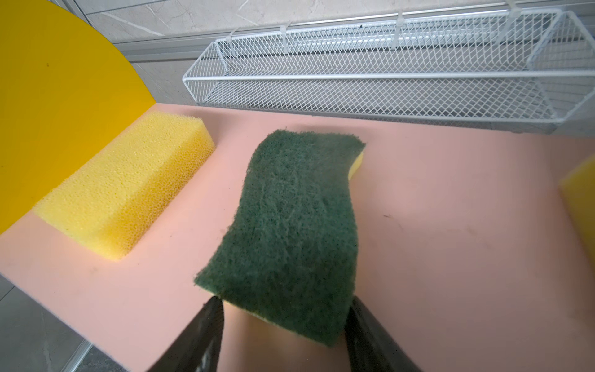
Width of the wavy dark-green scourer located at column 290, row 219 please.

67 millimetres

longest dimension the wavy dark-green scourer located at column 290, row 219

109 millimetres

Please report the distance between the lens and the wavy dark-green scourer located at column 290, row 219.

105 millimetres

